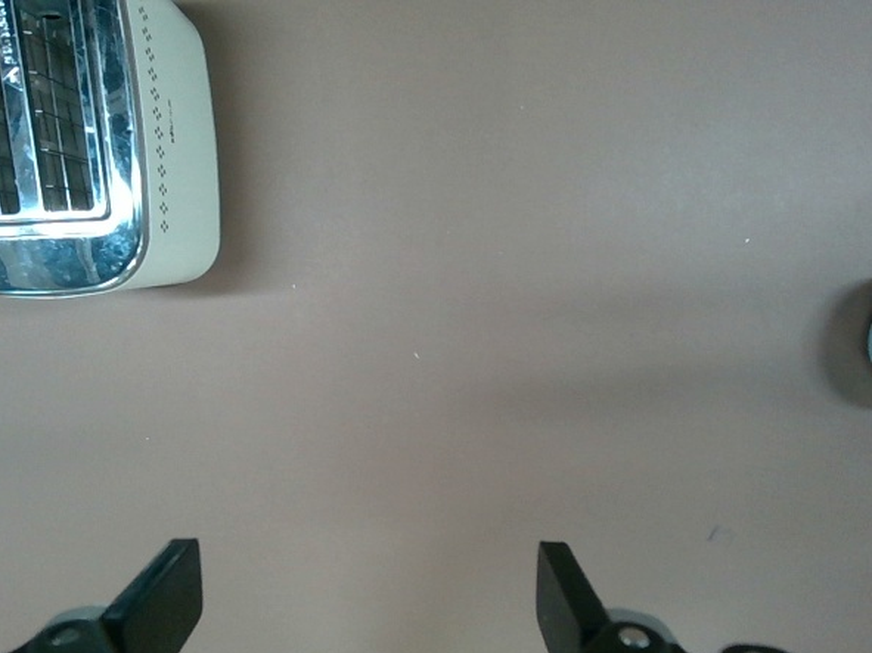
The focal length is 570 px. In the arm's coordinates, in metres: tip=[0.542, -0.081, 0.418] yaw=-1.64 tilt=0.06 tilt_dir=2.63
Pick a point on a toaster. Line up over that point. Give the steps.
Toaster: at (61, 139)
Spot straight below the gripper: (404, 363)
Offset right in the image ≈ -0.239 m
Offset up in the image ≈ 0.190 m
Image right, in the arm's axes = (cos(yaw), sin(yaw)) = (cos(-1.64), sin(-1.64)) = (-0.069, -0.998)
Image up, in the arm's axes = (-sin(yaw), cos(yaw)) = (0.998, -0.069)
Move = offset right · image right + offset up · image up = -0.239 · (-0.069, -0.998) + 0.190 · (0.998, -0.069) = (0.206, 0.225) m
Goal = tip + move = (0.542, -0.081) + (0.206, 0.225) = (0.748, 0.144) m
Distance to move = √(0.206² + 0.225²) = 0.305 m
Lined up before moving (within 0.02 m)? 0.305 ≥ 0.02, so no
